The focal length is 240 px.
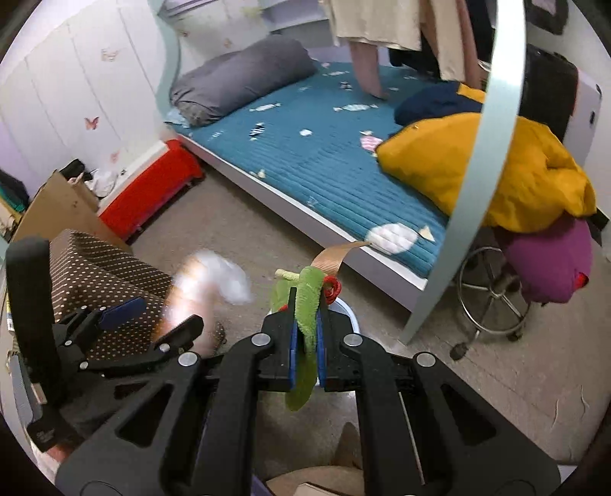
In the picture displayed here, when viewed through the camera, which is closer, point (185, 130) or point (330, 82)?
point (330, 82)

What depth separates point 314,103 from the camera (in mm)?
953

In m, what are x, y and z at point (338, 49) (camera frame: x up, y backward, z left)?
(1.353, -1.312, -0.230)

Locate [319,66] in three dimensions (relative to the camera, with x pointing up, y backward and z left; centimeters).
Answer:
(123.9, -141.0, -8.7)

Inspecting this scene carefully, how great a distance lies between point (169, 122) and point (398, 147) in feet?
5.428

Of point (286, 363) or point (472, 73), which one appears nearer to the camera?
point (286, 363)

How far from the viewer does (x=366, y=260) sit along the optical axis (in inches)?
19.49

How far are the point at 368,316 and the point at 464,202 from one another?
65.6cm

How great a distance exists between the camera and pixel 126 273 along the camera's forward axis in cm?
42.6

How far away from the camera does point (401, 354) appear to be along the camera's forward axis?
0.659 m

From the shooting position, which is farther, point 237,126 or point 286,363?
point 237,126

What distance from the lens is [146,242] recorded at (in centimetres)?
133.5

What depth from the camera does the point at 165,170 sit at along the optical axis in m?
1.324

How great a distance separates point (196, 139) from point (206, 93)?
10.40 inches

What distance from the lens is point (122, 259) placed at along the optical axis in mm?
422

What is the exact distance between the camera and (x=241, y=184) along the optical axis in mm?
901

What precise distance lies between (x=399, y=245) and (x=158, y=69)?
1.907 meters
